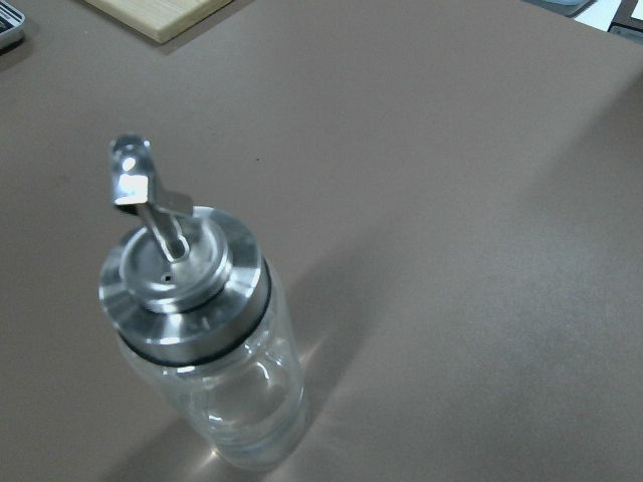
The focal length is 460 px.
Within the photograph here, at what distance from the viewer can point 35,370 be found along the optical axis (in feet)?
0.996

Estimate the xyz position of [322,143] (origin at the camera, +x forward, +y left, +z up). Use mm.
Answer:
(400, 1, 83)

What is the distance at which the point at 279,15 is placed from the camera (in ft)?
1.688

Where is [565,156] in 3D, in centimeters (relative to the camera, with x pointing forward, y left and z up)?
(37.3, -19.5, 6.7)

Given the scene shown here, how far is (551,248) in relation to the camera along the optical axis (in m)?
0.327

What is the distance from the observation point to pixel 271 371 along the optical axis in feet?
0.597

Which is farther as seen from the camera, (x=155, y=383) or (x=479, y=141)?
(x=479, y=141)

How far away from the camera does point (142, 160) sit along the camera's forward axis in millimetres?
115

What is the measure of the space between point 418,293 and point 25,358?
0.266 m

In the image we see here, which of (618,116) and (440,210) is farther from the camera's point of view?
(618,116)

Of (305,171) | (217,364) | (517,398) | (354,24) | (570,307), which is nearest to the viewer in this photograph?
(217,364)

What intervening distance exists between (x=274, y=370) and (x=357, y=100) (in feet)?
1.004

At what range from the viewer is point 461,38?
0.468 meters

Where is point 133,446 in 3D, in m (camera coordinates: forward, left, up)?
(0.273, 0.112, -0.122)

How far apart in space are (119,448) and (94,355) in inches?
2.54

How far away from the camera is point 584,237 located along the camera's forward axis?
0.330 meters

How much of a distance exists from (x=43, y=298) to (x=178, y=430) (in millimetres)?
146

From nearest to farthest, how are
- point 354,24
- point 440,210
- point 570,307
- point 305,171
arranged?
point 570,307, point 440,210, point 305,171, point 354,24

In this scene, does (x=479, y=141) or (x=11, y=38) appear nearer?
(x=479, y=141)

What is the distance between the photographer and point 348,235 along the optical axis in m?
0.346

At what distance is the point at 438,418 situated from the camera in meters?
0.270

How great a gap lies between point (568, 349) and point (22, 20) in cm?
61.5

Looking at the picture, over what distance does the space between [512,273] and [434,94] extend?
7.51 inches
